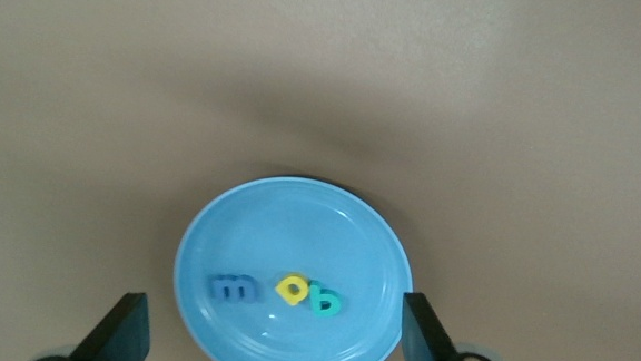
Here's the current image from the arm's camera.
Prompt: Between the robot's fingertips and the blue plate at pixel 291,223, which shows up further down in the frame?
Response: the robot's fingertips

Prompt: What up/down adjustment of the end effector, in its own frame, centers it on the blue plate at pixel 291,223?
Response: 2.6 centimeters down

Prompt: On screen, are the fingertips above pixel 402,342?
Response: yes

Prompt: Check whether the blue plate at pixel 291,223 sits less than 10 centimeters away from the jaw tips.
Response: no

